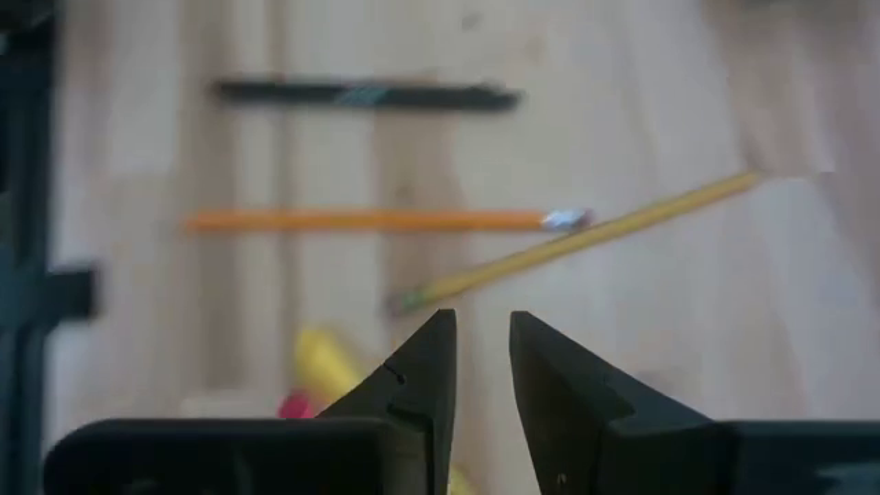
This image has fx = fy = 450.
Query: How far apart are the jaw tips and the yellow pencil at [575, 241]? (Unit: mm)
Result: 105 millimeters
